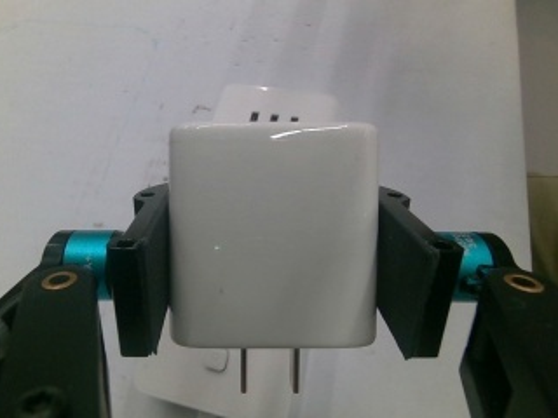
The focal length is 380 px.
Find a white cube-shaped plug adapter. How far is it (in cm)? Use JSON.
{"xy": [272, 182], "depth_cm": 8.1}
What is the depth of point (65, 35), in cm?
36.4
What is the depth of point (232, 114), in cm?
26.8
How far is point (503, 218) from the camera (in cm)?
24.6
